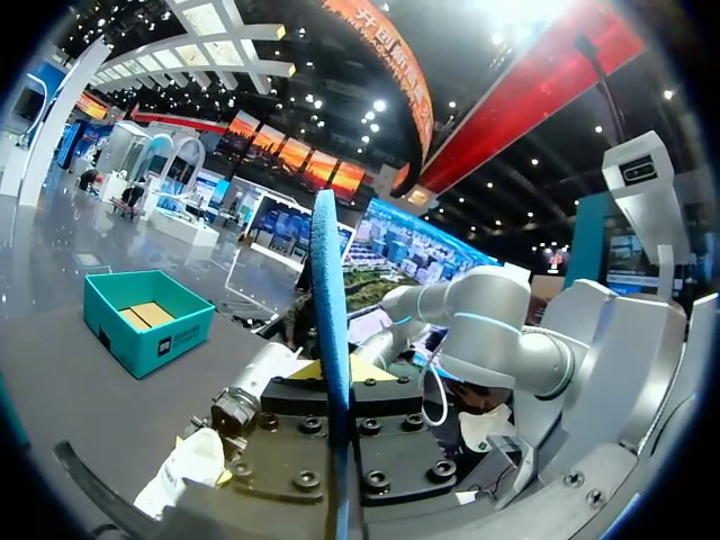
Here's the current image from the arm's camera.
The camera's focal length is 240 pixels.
* **the surface at (477, 448) distance from the surface at (217, 263) (feet):** 16.9
* **farther from viewpoint the surface at (272, 134) vs the surface at (511, 315):** surface at (272, 134)
* **nearer the camera, the surface at (244, 201) or the surface at (477, 448):** surface at (477, 448)
* **distance from the surface at (244, 201) to the surface at (286, 251) (feet):** 6.4
* **further back: the surface at (217, 263) or the surface at (286, 251):** surface at (286, 251)
* **distance from camera to the surface at (218, 84) (feet):** 14.9
